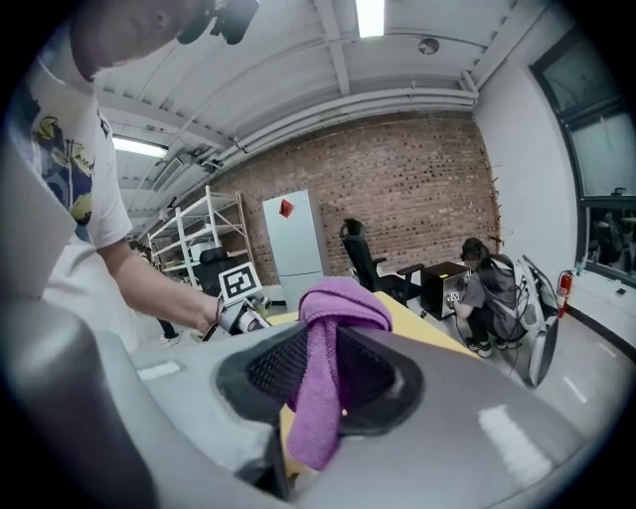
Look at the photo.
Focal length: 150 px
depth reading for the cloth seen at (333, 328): 0.10 meters
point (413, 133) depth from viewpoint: 1.43 meters
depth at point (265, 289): 2.35 meters
